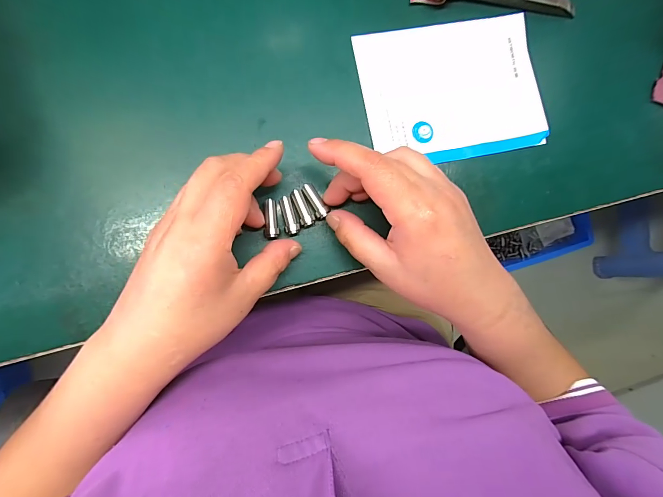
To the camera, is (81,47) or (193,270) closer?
(193,270)

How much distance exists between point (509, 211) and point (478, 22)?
15.1 cm

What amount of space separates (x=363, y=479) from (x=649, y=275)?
130.5 centimetres

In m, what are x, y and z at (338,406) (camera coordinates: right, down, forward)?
(0.004, 0.092, 0.202)

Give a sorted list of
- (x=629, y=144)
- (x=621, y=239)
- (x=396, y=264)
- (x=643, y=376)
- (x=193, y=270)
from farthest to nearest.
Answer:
1. (x=643, y=376)
2. (x=621, y=239)
3. (x=629, y=144)
4. (x=396, y=264)
5. (x=193, y=270)

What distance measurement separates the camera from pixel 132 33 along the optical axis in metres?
0.238

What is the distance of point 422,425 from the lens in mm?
194

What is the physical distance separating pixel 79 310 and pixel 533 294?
4.757 feet

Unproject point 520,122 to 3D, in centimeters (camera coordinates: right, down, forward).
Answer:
(14.9, -10.0, 27.0)

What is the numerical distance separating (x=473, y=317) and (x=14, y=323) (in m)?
0.295

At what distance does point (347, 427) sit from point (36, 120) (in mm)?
280

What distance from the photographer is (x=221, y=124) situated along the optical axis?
0.250 m

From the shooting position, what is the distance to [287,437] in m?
0.188

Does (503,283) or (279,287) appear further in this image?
(279,287)

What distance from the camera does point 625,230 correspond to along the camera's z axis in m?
1.070

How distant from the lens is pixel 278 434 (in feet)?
0.619

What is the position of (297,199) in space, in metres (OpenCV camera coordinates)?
(-0.024, -0.035, 0.243)

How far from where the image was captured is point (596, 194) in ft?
0.924

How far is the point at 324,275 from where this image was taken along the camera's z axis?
0.253 metres

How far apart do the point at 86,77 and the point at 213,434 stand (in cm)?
24.4

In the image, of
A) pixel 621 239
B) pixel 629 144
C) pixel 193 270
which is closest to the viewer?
pixel 193 270

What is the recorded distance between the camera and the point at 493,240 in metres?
1.046

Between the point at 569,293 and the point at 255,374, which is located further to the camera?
the point at 569,293
